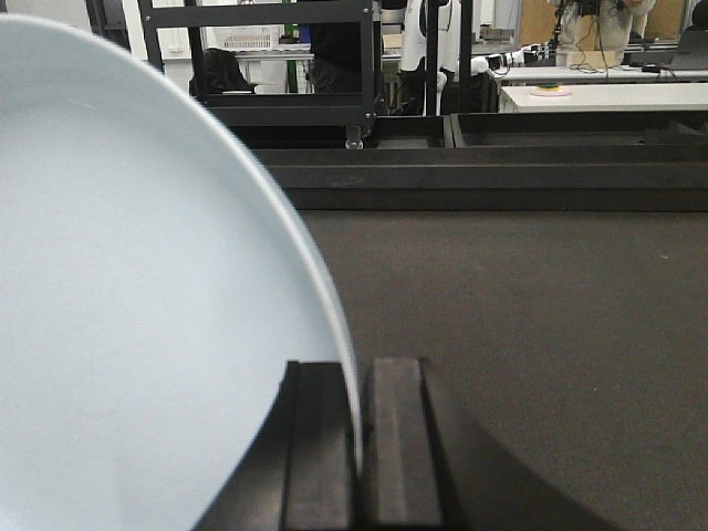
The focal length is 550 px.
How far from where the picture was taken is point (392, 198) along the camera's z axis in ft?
3.429

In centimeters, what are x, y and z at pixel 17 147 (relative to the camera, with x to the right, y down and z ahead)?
(-9.4, -2.8, 15.4)

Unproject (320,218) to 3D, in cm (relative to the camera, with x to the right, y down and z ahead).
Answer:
(-6.3, -5.5, 103.2)

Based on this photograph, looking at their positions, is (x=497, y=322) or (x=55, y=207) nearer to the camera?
(x=55, y=207)

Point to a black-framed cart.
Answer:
[277, 66]

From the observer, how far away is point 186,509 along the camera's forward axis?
5.97 inches

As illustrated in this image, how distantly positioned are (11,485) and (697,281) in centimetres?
81.8

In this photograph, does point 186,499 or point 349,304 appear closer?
point 186,499

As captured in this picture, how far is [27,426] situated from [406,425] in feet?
0.409

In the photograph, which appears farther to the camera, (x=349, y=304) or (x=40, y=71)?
(x=349, y=304)

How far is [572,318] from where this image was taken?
0.684 meters

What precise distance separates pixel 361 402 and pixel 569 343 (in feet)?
1.955

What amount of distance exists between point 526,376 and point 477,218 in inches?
18.22

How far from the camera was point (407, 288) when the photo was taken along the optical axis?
30.21 inches

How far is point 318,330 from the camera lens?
133 mm

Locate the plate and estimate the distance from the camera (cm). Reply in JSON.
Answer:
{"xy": [134, 289], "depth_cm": 15.0}

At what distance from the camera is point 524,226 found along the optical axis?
37.83 inches

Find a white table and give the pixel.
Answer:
[604,94]

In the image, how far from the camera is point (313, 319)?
133mm

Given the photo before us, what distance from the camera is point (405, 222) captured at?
993 millimetres
